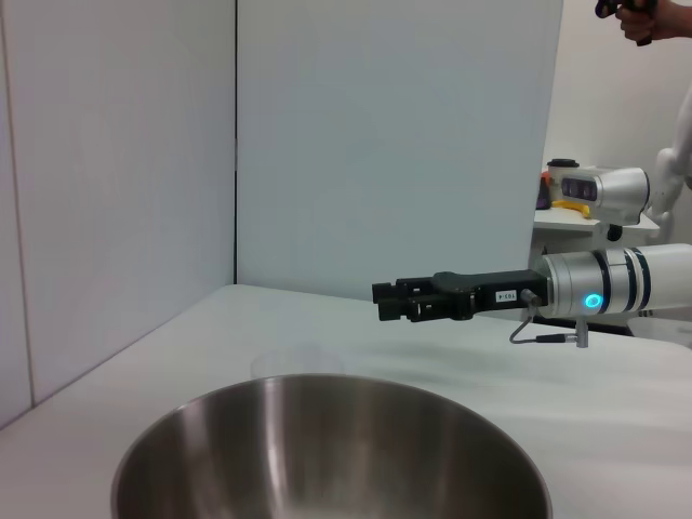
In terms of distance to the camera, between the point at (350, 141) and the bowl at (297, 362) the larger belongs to the point at (350, 141).
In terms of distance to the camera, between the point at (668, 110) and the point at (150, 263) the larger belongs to the point at (668, 110).
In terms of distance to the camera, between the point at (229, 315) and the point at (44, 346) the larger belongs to the point at (229, 315).
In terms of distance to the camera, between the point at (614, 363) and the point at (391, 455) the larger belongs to the point at (614, 363).
